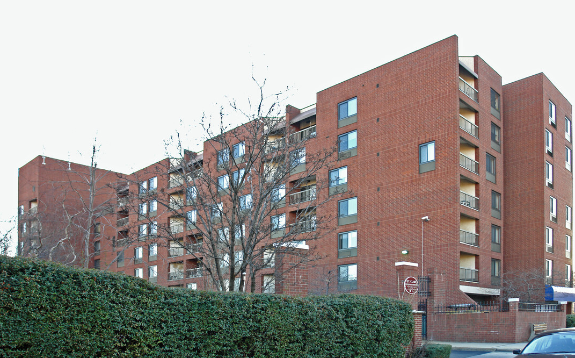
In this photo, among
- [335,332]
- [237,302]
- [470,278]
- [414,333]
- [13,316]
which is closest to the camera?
[13,316]

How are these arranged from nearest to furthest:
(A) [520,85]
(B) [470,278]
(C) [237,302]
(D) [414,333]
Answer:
(C) [237,302] < (D) [414,333] < (B) [470,278] < (A) [520,85]

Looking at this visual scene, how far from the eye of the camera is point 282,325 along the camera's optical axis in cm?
1115

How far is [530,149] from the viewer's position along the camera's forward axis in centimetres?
3692

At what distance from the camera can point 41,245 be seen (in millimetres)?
16882

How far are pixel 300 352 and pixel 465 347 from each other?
1322 centimetres

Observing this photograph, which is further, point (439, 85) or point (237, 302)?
point (439, 85)

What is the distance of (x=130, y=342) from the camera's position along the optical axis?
8838mm

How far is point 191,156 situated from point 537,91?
3002cm

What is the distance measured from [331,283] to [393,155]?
905 centimetres

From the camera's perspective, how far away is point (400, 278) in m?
20.4

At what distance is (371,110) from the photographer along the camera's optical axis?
3608 centimetres

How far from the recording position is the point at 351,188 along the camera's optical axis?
3642cm

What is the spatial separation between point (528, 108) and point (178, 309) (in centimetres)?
3422

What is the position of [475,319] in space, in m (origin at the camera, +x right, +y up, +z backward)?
(8.57, -6.40, -25.01)

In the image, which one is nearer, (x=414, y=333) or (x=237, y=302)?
(x=237, y=302)

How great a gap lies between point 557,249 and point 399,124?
1448cm

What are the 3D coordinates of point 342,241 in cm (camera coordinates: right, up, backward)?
(365, -413, -3677)

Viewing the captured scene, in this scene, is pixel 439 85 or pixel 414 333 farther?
pixel 439 85

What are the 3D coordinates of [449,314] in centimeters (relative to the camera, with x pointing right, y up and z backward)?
(773, -643, -2615)

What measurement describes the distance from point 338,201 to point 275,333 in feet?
86.9

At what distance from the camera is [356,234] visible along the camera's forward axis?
36.0 metres

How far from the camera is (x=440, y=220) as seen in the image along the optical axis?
31.6 metres
